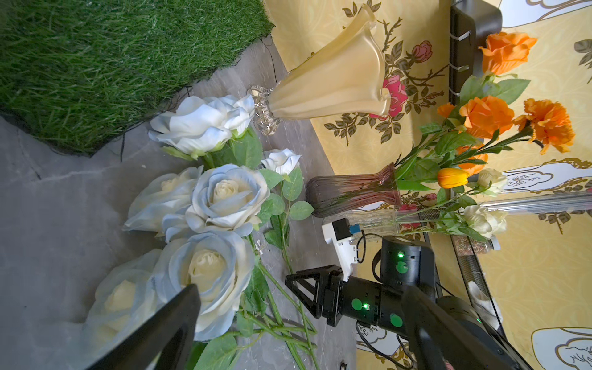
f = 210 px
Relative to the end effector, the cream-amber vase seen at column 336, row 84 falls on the right.
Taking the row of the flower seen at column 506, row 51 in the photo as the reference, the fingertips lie below it.
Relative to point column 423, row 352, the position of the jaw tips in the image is higher.
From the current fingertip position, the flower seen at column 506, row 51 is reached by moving 12 in to the right, 4 in up and 11 in forward.
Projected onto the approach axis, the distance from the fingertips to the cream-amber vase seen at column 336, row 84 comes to 11 in.
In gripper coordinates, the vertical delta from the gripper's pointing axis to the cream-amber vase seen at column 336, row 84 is 3 in up.
